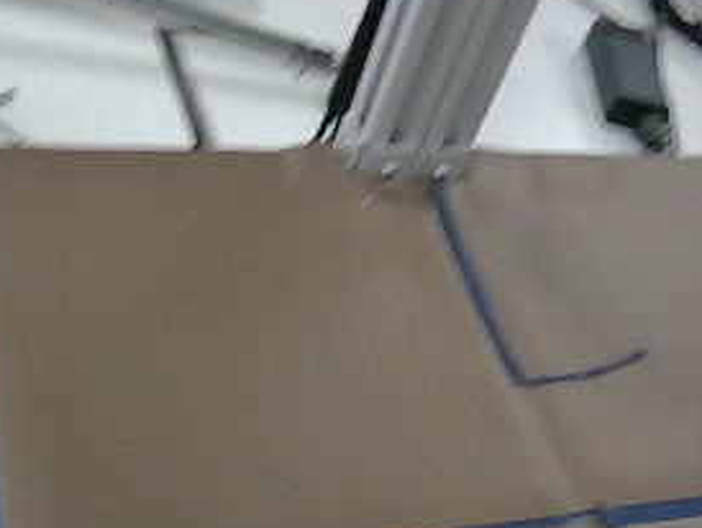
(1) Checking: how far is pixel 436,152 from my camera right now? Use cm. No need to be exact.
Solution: 61 cm.
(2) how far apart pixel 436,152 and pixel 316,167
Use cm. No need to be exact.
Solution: 6 cm.
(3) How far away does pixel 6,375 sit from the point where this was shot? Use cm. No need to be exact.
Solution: 47 cm.
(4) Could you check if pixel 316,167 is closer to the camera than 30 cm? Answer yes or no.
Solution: No.
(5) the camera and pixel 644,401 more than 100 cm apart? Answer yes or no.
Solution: No.
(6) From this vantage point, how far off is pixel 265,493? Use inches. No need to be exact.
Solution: 19 in.
